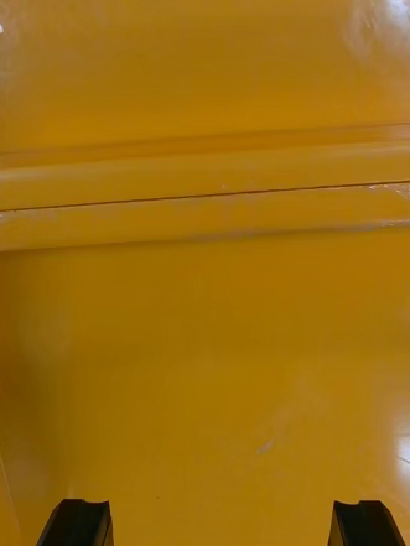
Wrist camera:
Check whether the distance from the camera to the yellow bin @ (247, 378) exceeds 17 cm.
yes
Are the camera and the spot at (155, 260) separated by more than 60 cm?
no
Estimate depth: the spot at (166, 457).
Its depth is about 28.9 cm.
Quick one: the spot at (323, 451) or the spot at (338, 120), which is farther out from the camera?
The spot at (323, 451) is the farther one.
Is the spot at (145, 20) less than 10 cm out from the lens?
no
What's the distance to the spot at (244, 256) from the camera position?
Around 25.3 cm.
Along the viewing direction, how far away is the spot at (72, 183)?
Roughly 18.2 cm.
